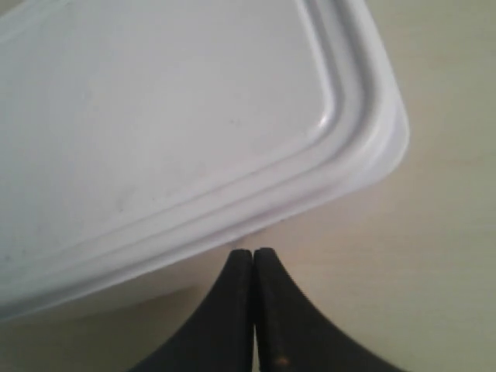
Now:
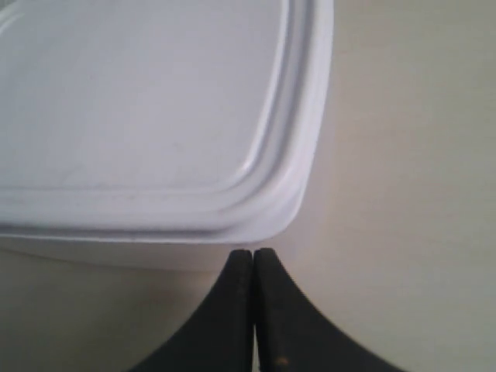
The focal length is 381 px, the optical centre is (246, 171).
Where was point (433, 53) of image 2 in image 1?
out of view
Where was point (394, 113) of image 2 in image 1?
out of view
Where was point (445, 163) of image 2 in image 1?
out of view
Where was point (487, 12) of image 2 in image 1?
out of view
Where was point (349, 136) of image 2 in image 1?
out of view
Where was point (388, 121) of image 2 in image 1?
out of view
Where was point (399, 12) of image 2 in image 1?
out of view
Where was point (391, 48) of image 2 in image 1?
out of view
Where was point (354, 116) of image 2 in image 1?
out of view
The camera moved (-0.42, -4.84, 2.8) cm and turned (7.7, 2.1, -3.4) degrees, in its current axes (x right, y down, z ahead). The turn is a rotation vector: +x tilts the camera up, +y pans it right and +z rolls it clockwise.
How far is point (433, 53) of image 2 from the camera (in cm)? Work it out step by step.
Match in image 1: out of view, so can't triangulate
Estimated depth ≈ 18.4 cm
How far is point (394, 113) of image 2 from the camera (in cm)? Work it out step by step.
Match in image 1: out of view, so can't triangulate
Estimated depth ≈ 17.4 cm
